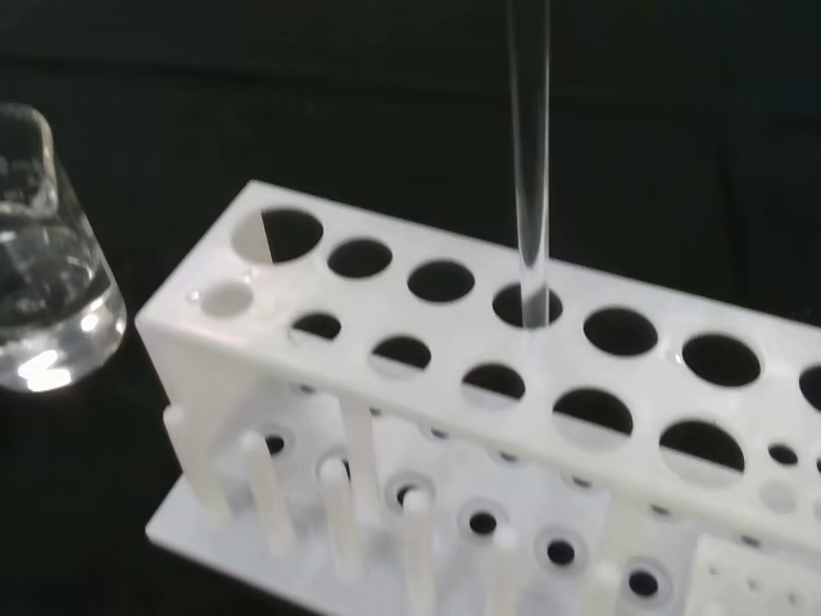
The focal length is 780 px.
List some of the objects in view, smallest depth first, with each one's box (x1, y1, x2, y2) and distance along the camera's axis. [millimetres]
1. white plastic test tube rack: [137, 182, 821, 616]; 231 mm
2. clear glass flask: [0, 104, 126, 391]; 317 mm

